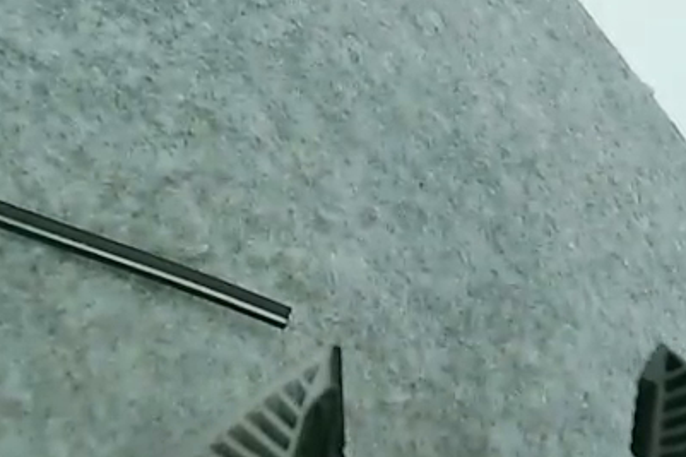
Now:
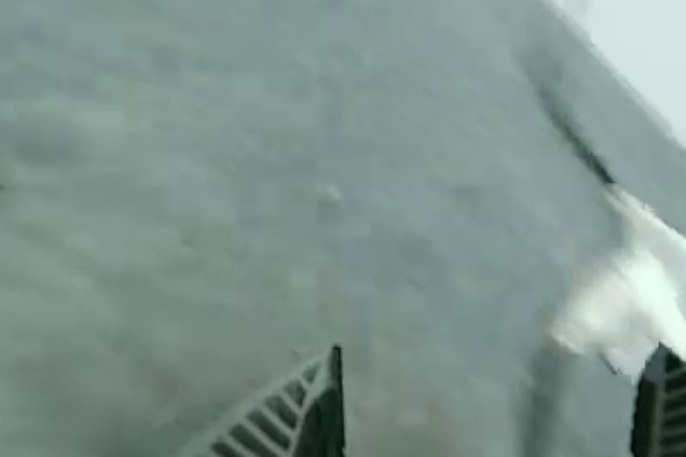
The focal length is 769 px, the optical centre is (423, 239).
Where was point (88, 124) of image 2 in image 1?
[342, 270]
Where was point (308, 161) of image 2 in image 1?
[507, 322]
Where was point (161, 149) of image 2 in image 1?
[394, 299]
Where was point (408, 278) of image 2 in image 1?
[582, 448]
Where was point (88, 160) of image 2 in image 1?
[339, 303]
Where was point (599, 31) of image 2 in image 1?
out of view
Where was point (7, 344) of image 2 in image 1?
out of view
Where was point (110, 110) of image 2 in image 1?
[360, 259]
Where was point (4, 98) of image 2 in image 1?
[285, 242]
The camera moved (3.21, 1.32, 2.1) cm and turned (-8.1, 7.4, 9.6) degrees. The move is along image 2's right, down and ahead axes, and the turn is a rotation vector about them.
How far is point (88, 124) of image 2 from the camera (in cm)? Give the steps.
Same point in image 1: (342, 270)
Lens distortion: small
Without the rotation = (342, 270) rotated by (8.1, -7.4, -9.6) degrees = (237, 183)
Disparity in x = 237 − 88 = 149 px
Pixels from centre = 237 − 423 = -186 px
Depth = (focal length × move right − pixels from centre × move ahead) ÷ disparity = (769 × 3.21 − (-186) × 2.1) ÷ 149 = (2468.49 − (-390.6)) ÷ 149 = 2859.09 ÷ 149 = 19.2 cm
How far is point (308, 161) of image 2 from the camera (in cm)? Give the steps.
Same point in image 1: (507, 322)
Lens distortion: small
Without the rotation = (507, 322) rotated by (8.1, -7.4, -9.6) degrees = (411, 206)
Disparity in x = 411 − 308 = 103 px
Pixels from centre = 411 − 423 = -12 px
Depth = (focal length × move right − pixels from centre × move ahead) ÷ disparity = (769 × 3.21 − (-12) × 2.1) ÷ 103 = (2468.49 − (-25.2)) ÷ 103 = 2493.69 ÷ 103 = 24.2 cm
